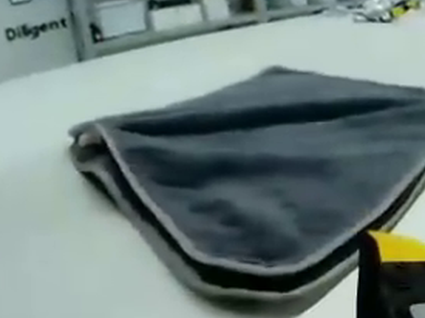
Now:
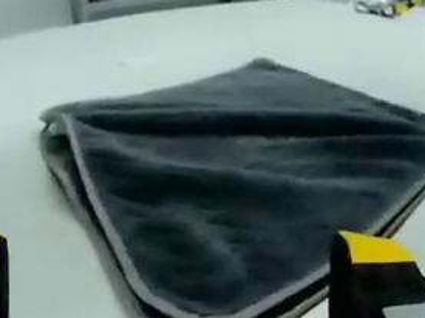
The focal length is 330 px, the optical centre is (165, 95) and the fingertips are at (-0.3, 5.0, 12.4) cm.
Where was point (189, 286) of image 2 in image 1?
[246, 247]
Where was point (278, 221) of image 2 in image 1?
[320, 186]
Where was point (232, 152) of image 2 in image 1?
[265, 138]
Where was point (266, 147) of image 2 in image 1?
[296, 131]
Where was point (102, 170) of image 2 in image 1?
[143, 165]
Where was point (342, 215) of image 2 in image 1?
[376, 173]
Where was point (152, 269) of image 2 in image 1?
[206, 237]
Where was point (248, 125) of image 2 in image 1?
[276, 115]
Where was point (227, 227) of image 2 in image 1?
[272, 197]
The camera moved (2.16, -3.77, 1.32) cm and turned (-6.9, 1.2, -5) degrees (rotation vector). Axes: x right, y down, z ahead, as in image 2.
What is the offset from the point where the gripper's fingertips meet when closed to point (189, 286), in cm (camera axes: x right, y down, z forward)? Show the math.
Same point in image 1: (246, 247)
Lens distortion: too large to triangulate
Depth ≈ 15.6 cm
Right of the camera ≈ 1.3 cm
Down from the camera ≈ 10.4 cm
From the fingertips = (right, down, depth) - fingertips = (1.3, 10.4, 15.6) - (-0.3, 5.0, 12.4) = (1.6, 5.4, 3.2) cm
Between the fingers? no
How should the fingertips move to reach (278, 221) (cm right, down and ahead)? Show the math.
Same point in image 1: (320, 186)
Lens distortion: significant, but it mostly cancels in the depth
With the camera's turn undone = (320, 186) rotated by (6.9, -1.2, 5) degrees = (301, 156)
Parallax in y = 156 - 221 = -65 px
Pixels from centre = 156 - 95 = 61 px
Depth = (focal length * move down - pixels from centre * move ahead) / parallax = (330 * (-3.77) - 61 * 1.32) / (-65) = (-1244.1 - 80.52) / (-65) = -1324.62 / (-65) = 20.4 cm
Right of the camera ≈ 7.7 cm
Down from the camera ≈ 8.6 cm
From the fingertips = (right, down, depth) - fingertips = (7.7, 8.6, 20.4) - (-0.3, 5.0, 12.4) = (8.0, 3.6, 8.0) cm
Between the fingers? no
